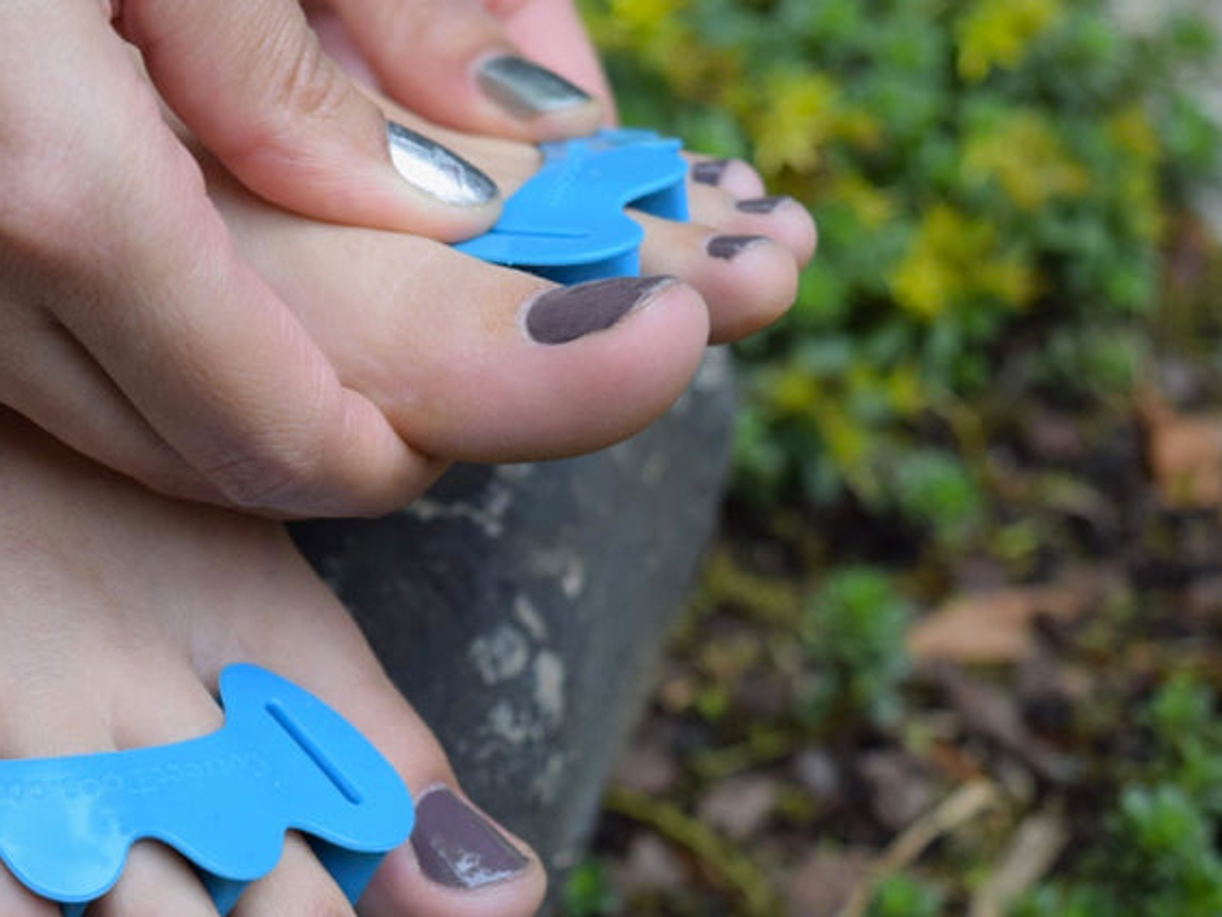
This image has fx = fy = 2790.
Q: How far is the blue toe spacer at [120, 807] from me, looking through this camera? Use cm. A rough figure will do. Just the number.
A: 42
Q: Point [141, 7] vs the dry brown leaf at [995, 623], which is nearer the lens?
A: point [141, 7]
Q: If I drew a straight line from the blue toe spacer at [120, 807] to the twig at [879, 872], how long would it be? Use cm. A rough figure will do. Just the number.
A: 20
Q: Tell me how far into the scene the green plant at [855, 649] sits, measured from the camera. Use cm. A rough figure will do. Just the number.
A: 58
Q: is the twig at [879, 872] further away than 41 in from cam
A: nope
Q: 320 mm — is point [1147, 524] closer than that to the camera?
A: nope
